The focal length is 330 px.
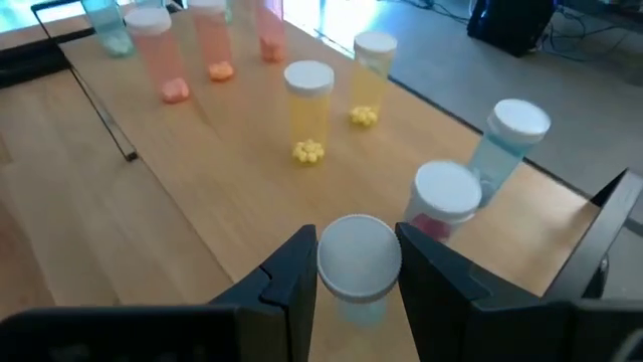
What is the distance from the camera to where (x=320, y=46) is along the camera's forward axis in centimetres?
31.0

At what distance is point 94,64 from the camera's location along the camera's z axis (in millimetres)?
274

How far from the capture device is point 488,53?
237.2cm

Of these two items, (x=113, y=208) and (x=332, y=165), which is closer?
(x=332, y=165)

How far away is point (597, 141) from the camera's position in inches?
70.89

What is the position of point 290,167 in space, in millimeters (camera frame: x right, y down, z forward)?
(-24, -9, 212)

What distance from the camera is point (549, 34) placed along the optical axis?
2.483 meters

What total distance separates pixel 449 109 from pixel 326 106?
1927 millimetres

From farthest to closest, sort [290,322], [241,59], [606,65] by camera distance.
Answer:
[606,65] > [241,59] > [290,322]

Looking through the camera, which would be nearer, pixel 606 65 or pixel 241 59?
pixel 241 59

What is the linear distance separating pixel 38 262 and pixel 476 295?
1.316ft

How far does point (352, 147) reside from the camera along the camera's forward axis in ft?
0.748

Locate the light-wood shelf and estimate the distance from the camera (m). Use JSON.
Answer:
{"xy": [191, 191], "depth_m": 0.195}

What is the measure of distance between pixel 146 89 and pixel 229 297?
0.820 feet

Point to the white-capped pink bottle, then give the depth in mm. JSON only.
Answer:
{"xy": [445, 201], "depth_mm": 136}

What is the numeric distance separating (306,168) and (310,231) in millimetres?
116

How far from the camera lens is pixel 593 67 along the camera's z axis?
91.21 inches

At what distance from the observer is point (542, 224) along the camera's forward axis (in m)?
0.193

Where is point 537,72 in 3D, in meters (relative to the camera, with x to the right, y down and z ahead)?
(1.453, -0.751, 2.242)
